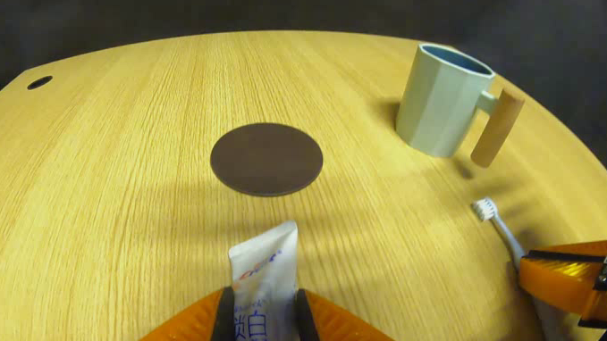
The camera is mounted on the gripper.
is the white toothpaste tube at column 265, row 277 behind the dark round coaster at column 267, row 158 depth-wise nope
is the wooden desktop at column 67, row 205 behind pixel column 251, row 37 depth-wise nope
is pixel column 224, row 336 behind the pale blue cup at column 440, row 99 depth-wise nope
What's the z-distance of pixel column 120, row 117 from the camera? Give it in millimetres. 268 mm
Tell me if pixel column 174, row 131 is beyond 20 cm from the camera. yep
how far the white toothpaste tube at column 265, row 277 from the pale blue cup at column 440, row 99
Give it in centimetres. 20.5 cm
